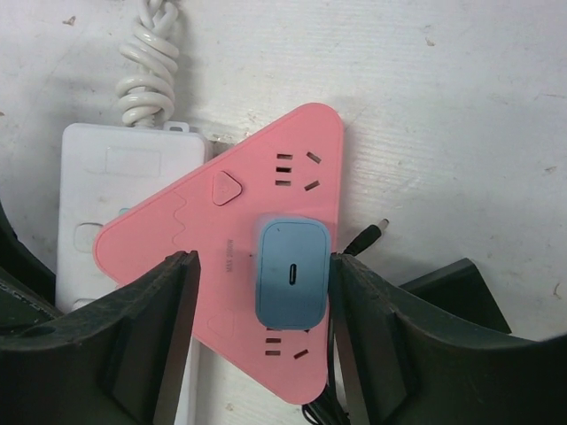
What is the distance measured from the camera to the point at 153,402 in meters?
0.093

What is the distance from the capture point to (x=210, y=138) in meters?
0.236

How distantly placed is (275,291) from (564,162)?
153 mm

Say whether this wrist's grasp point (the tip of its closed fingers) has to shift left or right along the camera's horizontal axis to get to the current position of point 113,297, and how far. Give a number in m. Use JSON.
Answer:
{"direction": "left", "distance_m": 0.034}

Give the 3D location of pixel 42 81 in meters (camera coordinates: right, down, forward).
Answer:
(-0.175, -0.095, 0.271)

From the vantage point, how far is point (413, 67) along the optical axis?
0.204 metres

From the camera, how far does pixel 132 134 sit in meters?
0.200

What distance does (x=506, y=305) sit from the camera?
0.643 ft

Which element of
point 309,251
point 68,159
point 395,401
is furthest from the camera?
point 68,159

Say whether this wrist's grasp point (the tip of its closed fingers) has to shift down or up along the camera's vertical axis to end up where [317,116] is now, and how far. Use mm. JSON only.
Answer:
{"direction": "up", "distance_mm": 62}

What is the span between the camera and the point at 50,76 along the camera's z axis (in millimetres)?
268

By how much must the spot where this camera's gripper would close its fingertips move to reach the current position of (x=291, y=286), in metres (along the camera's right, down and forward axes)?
(0.012, 0.011, 0.001)

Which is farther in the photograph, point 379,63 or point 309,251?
point 379,63

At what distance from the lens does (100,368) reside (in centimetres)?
6.4

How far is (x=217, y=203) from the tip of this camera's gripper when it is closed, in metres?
0.042

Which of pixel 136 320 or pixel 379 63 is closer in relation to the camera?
pixel 136 320

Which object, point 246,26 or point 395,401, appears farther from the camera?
point 246,26

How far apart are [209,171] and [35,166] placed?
0.179 meters

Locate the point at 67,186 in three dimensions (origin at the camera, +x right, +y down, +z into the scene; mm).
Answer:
(-116, -14, 201)

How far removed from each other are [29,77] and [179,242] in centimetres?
20.3

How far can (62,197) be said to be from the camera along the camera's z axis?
0.662ft

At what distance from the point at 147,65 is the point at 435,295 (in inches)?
8.10

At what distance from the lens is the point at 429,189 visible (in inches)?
8.04

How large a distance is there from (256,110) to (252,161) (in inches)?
2.48

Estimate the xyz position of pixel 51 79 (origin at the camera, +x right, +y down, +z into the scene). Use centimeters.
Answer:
(-16.7, -9.6, 26.8)

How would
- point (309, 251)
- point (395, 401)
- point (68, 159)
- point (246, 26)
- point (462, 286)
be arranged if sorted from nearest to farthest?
point (395, 401)
point (309, 251)
point (462, 286)
point (68, 159)
point (246, 26)
